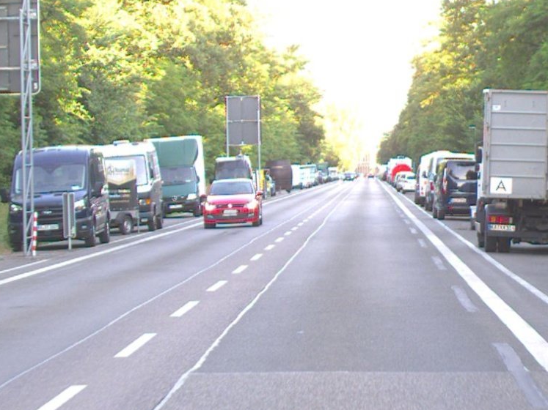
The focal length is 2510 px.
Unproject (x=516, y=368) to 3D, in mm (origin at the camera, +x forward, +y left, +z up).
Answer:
(19911, -1922, -1297)

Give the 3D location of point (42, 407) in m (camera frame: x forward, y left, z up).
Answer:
(16.89, 1.55, -1.35)

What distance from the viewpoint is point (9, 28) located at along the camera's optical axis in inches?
2158

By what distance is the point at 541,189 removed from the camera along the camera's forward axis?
155ft

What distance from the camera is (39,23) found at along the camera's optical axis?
181 ft

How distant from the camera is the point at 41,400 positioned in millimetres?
17517

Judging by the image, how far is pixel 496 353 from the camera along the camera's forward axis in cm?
2126

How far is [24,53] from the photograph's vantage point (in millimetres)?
54816

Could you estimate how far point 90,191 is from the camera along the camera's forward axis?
5700 cm

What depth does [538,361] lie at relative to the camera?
20769 mm

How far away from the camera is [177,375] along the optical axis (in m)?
19.6
